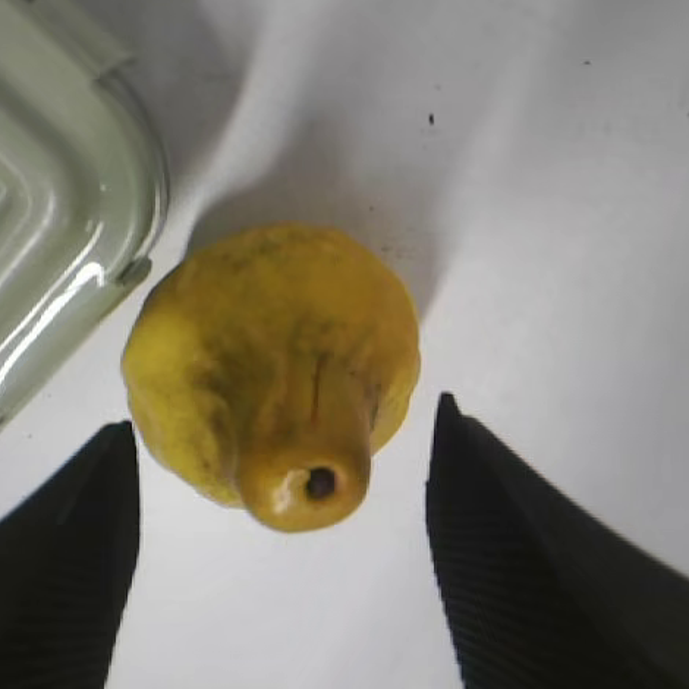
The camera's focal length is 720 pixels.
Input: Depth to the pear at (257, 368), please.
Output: 0.14 m
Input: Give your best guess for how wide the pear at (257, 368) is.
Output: 0.07 m
